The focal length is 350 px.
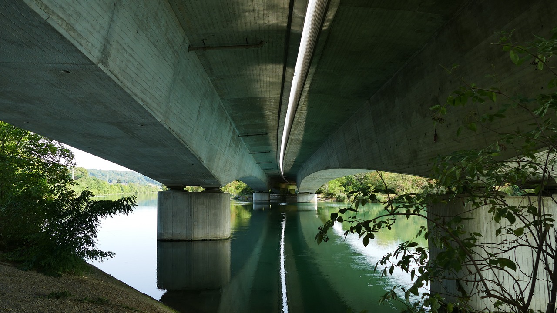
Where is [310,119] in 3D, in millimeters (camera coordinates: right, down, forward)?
(1418, -1630, 15500)

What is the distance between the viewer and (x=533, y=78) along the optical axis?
5262mm

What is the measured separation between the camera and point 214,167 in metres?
14.6

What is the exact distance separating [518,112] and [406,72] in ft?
12.9

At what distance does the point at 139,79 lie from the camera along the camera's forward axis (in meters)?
6.55

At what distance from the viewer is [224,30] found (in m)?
7.68

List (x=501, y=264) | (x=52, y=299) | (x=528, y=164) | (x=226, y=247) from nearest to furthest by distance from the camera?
(x=501, y=264)
(x=528, y=164)
(x=52, y=299)
(x=226, y=247)

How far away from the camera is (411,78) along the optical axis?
8.95m

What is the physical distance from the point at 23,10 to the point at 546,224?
17.2 ft

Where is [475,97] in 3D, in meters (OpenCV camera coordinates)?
(1.03, -0.31, 1.82)

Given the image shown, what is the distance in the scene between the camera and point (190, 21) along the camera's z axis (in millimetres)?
7266

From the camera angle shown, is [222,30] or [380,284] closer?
[222,30]

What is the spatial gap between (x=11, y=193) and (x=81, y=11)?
5.62 meters

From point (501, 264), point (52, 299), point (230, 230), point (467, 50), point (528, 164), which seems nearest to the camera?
point (501, 264)

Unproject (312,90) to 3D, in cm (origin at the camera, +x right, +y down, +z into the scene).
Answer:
(109, -214, 1134)

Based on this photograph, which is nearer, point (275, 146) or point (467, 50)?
point (467, 50)

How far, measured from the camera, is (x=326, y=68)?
949 cm

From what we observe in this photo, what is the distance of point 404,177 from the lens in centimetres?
5462

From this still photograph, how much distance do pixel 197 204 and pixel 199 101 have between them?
25.7 feet

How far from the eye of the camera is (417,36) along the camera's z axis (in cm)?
762

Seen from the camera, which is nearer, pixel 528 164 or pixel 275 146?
pixel 528 164

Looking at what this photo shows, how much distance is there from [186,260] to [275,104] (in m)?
6.75

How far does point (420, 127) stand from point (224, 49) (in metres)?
5.26
